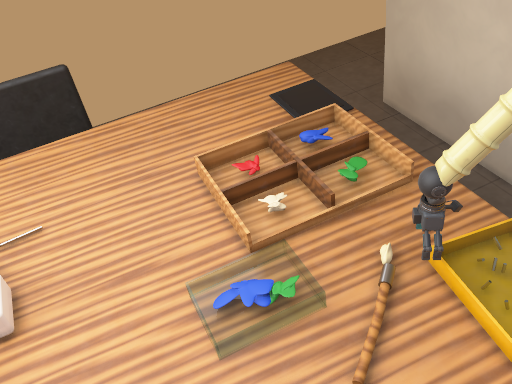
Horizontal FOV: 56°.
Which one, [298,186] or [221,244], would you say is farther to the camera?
[298,186]

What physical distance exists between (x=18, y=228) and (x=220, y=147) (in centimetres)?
84.6

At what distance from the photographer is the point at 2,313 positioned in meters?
1.45

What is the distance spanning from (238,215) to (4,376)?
871 millimetres

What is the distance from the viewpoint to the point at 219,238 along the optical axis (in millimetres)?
1692

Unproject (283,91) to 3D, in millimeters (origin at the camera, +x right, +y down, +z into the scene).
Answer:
(136, -498, 2408)

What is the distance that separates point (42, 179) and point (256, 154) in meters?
0.94

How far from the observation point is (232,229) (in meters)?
1.72

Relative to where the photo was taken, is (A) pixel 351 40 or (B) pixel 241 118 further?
(A) pixel 351 40

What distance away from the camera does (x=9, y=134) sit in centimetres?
265.7

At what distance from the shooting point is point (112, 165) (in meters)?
2.13

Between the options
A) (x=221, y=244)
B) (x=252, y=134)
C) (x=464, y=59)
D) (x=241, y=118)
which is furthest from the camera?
(x=464, y=59)

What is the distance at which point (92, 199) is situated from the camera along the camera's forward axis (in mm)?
1965

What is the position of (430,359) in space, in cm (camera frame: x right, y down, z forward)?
(44.7, 42.9, 124.7)

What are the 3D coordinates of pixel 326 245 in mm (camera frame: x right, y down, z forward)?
(232, 176, 1598)

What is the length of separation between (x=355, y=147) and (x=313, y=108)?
1.324 ft

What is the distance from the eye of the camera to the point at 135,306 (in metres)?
1.51

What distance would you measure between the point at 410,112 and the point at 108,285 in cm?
248.0

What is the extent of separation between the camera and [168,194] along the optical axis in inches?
75.66

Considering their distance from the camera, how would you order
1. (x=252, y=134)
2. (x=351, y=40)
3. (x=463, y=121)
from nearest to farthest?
(x=252, y=134)
(x=463, y=121)
(x=351, y=40)

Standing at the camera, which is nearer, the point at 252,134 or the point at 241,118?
the point at 252,134

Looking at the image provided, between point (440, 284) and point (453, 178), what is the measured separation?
1.207 feet

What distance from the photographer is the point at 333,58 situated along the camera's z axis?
425.0 cm
